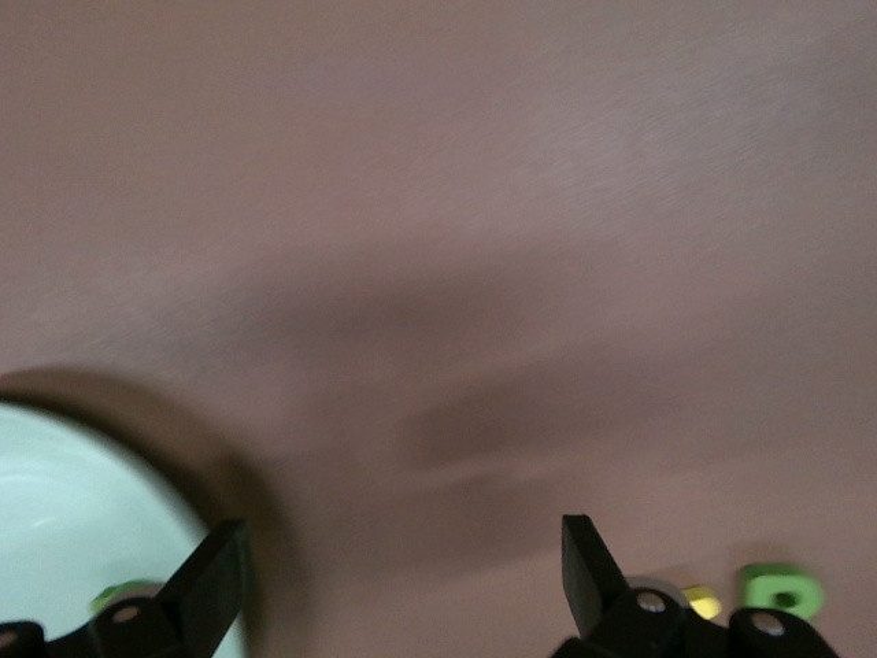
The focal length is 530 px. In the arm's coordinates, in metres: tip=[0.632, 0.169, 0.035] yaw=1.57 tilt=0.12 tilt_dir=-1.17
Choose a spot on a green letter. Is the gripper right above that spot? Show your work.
Green letter: at (781, 594)
Going straight down, the gripper lands at: (424, 468)
Error right in the picture ≈ 0.135 m
Error up in the picture ≈ -0.046 m
Picture right, in the arm's axes = (cos(yaw), sin(yaw)) = (cos(1.57), sin(1.57)) = (0.001, 1.000)
Picture up, in the arm's axes = (-sin(yaw), cos(yaw)) = (-1.000, 0.001)
Move = error right × picture right + error up × picture up = 0.135 × (0.001, 1.000) + (-0.046) × (-1.000, 0.001) = (0.046, 0.135) m
New position = tip + move = (0.632, 0.169) + (0.046, 0.135) = (0.678, 0.304) m
Length of the move = √(0.046² + 0.135²) = 0.143 m
Lined up (within 0.02 m)? 0.143 ≥ 0.02, so no
